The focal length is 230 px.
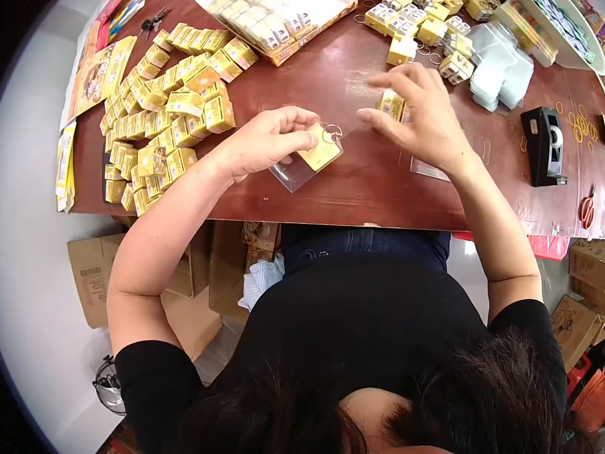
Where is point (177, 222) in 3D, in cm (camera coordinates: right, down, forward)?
(-14.0, -0.5, 23.3)

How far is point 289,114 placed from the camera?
26.9 centimetres

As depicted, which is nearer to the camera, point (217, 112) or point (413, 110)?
point (413, 110)

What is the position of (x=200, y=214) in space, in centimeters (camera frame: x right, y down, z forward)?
(-12.5, -1.4, 26.4)

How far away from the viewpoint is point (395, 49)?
0.854ft

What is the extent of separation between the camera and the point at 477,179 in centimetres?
19.7

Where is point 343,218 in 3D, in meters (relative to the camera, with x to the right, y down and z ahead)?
(0.064, -0.013, 0.360)

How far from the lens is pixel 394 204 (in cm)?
34.0

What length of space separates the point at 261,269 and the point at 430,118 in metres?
0.487

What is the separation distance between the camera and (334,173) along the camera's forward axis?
353 millimetres

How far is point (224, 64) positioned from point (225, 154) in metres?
0.221

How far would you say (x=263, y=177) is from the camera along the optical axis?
0.383 meters

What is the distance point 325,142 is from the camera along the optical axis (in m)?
0.280

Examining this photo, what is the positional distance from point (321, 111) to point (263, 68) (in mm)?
144

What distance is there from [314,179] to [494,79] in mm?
362

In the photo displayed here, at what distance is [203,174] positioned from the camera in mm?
226

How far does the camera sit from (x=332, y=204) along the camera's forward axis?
0.361 metres

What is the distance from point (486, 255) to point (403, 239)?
146mm

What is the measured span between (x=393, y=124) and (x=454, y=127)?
6.9cm
